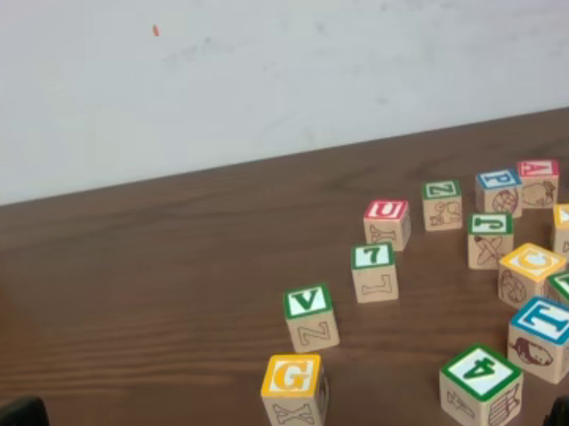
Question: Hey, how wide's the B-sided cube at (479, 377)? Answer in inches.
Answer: ~1.7 inches

